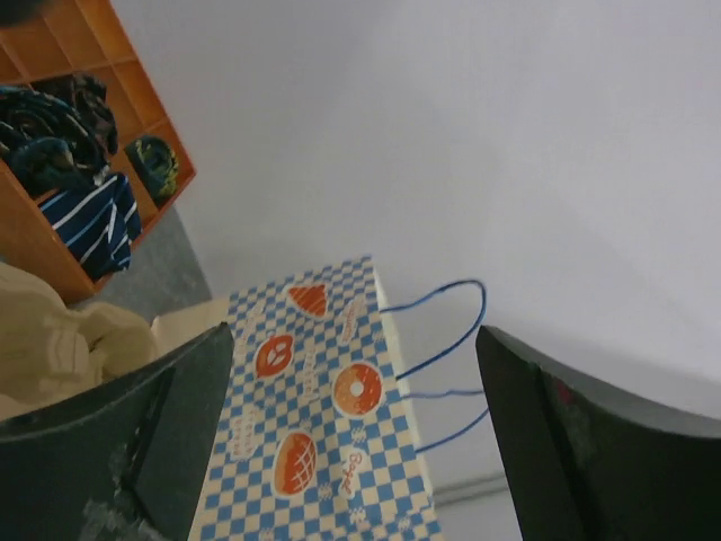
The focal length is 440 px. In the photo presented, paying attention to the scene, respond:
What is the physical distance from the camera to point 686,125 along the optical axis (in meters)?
0.640

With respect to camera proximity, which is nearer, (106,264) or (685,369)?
(106,264)

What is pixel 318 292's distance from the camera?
49.1 cm

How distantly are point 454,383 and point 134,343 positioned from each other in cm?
54.3

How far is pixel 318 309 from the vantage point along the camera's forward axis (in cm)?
47.4

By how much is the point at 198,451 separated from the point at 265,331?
14.27 inches

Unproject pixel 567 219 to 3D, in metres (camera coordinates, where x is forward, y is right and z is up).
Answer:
(0.697, 0.331, 0.083)

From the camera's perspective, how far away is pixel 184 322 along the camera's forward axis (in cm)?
50.9

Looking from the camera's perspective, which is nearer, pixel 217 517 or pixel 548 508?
pixel 548 508

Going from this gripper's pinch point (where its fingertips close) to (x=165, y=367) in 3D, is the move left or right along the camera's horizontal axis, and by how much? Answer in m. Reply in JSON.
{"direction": "left", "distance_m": 0.043}

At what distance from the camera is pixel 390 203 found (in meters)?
0.703

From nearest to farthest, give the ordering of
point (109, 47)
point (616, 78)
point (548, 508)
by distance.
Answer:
point (548, 508) < point (109, 47) < point (616, 78)

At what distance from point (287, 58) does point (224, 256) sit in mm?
320

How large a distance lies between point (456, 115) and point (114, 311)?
1.749 ft

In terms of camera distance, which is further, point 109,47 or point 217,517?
point 109,47

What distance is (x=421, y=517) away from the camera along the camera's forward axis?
0.316m

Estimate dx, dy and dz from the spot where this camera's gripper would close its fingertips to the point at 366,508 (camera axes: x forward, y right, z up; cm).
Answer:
(18.2, 0.8, -15.9)

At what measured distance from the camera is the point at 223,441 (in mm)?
392

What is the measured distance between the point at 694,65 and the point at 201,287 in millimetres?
801

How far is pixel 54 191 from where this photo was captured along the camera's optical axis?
369mm

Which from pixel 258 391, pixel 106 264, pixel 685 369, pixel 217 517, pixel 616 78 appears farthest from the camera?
pixel 685 369

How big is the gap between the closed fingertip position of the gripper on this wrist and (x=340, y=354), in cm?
28.2

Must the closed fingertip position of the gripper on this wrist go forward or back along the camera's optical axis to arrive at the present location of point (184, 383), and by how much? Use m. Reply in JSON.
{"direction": "back", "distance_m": 0.044}

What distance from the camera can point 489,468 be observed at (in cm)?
82.8

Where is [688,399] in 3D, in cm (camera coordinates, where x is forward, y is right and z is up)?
(76.4, 57.9, -22.5)

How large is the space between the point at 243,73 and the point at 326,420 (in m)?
0.523

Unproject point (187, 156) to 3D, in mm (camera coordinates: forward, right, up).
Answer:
(666, -260, 175)
